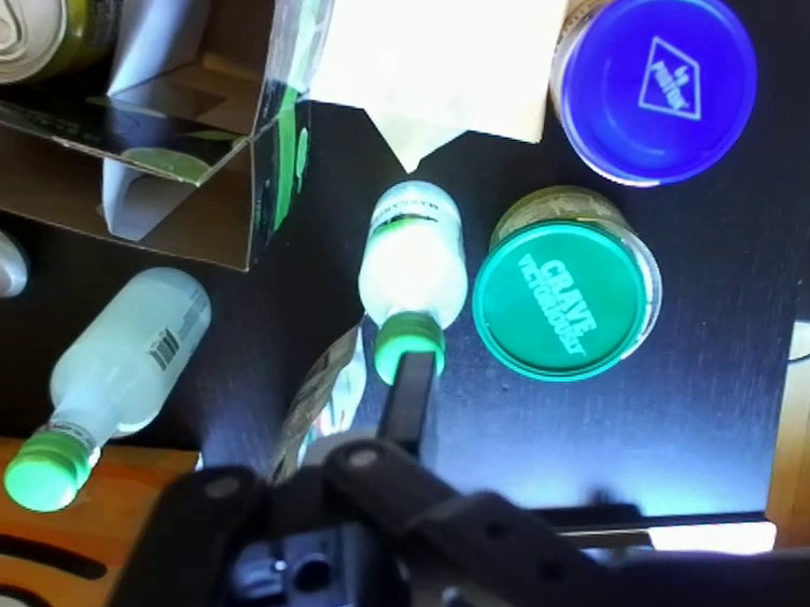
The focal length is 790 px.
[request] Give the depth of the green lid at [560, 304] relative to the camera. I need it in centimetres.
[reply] 40.0
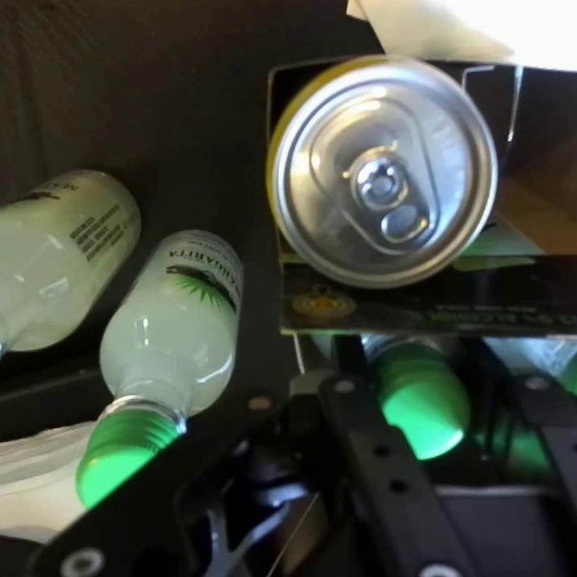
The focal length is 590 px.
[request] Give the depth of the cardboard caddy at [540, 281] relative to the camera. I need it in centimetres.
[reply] 17.5
